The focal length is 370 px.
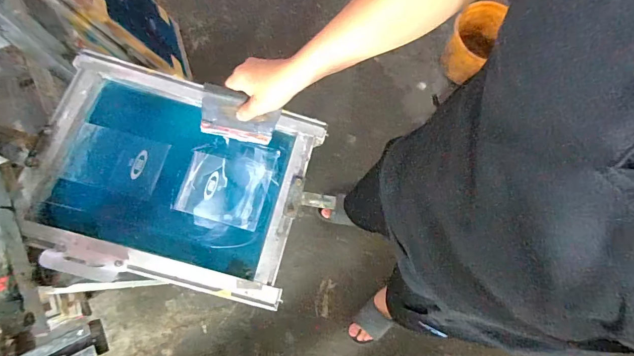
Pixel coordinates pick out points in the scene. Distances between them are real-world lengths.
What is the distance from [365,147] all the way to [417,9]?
3.557 ft

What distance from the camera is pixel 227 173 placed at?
717 mm

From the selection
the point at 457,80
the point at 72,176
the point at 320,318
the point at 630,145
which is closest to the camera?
the point at 630,145

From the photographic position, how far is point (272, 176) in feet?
2.400

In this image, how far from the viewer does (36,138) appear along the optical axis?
0.649 m

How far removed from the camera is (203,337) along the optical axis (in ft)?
4.218

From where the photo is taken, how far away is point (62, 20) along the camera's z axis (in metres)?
1.054

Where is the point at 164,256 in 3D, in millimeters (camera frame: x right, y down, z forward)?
(-269, 138, 644)

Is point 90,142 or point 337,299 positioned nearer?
point 90,142

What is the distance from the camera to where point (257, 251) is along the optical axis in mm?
682

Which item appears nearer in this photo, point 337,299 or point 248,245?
point 248,245

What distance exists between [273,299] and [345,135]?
95.9 cm

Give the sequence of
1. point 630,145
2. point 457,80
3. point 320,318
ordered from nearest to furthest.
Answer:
1. point 630,145
2. point 320,318
3. point 457,80

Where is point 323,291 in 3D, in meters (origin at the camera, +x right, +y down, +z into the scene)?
(0.022, 0.417, 1.338)

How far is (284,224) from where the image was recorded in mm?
681

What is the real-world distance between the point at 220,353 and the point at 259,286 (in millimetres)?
800

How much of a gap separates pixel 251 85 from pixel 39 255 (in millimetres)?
437

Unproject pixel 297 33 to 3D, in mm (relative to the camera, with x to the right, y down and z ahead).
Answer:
(-89, -662, 1679)

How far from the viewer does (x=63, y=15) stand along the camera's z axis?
101.5 cm

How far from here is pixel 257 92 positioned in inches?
20.13

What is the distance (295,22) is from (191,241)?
1278 mm

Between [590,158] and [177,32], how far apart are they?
5.392ft

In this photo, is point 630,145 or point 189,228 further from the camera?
point 189,228
